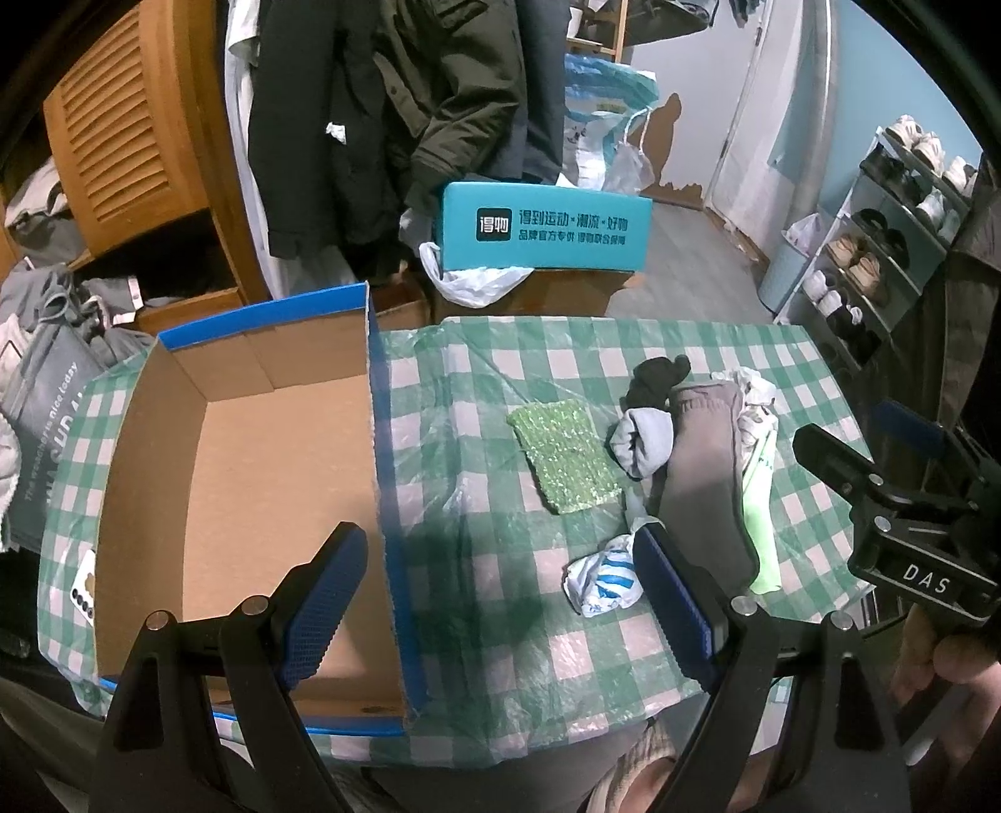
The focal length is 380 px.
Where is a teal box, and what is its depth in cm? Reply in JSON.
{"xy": [498, 224], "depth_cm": 50.9}
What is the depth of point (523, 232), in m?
0.52
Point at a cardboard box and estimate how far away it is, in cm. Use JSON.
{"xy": [255, 424], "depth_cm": 33.0}
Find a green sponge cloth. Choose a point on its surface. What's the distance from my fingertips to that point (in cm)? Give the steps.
Where the fingertips would meet: pixel (497, 521), depth ≈ 13.1 cm
Green sponge cloth: pixel (557, 436), depth ≈ 33.7 cm
Ahead = object depth - fingertip depth = 33.7 - 13.1 = 20.6 cm
Right of the fingertips ≈ 5.3 cm
Down from the fingertips ≈ -2.2 cm
Total distance = √(ahead² + right² + down²) = √(20.6² + 5.3² + (-2.2)²) = 21.4 cm
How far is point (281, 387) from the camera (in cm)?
35.2
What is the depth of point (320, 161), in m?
0.43
